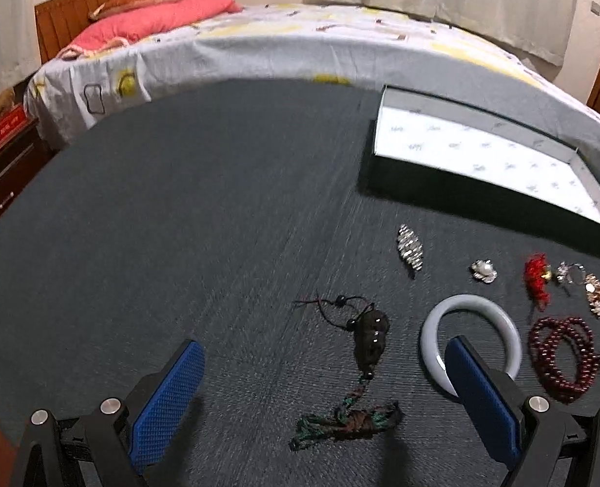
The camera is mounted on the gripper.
Tell me whether the spot at 414,9 is closer to the camera than the spot at 482,158. (Y/N) -> N
i need the depth for the spot at 402,269
I need it in centimetres. Use a full sentence. -> Seen from the camera, the spot at 402,269 lies at a depth of 19.5 centimeters.
Please tell me the depth of the spot at 241,384 as seen from the camera. I need it in centimetres. Use a full sentence. -> The range from the camera to the spot at 241,384 is 14.5 centimeters.
So how far away from us is the spot at 330,62 in this picture in centimetres? Use a full sentence. -> The spot at 330,62 appears at a camera distance of 51.5 centimeters.
Is the spot at 242,438 less than 20 centimeters from the camera? (Y/N) -> Y
Tell me the distance from the camera to the spot at 118,339. I need it in centimetres. Use a full sentence. -> From the viewpoint of this photo, the spot at 118,339 is 16.0 centimeters away.
